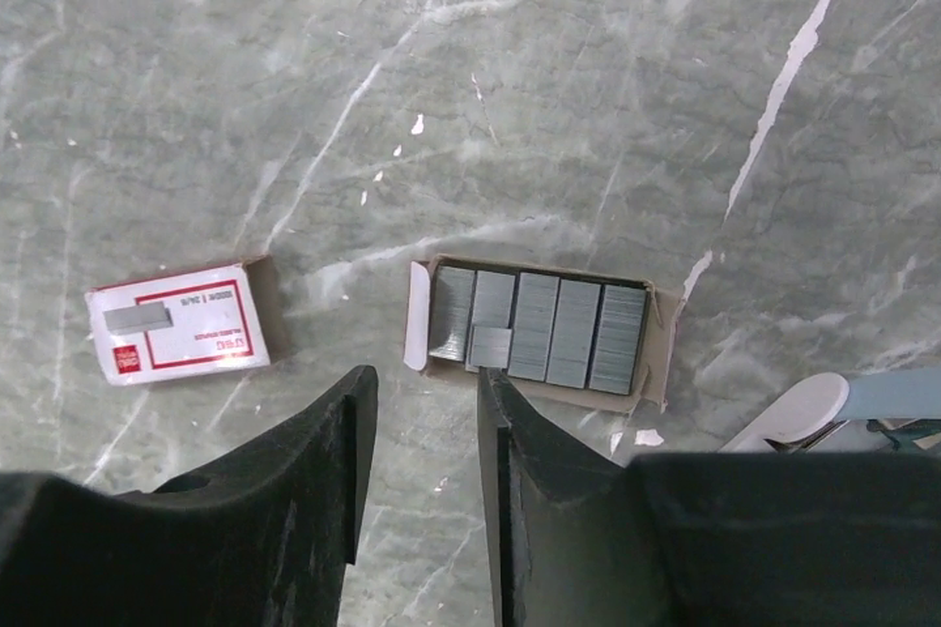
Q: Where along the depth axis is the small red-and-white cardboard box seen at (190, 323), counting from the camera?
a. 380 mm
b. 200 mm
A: b.
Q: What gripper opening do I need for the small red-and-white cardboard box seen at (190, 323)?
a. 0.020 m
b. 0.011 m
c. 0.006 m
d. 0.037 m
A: d.
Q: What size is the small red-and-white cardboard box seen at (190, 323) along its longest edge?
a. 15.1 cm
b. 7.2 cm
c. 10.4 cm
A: b.
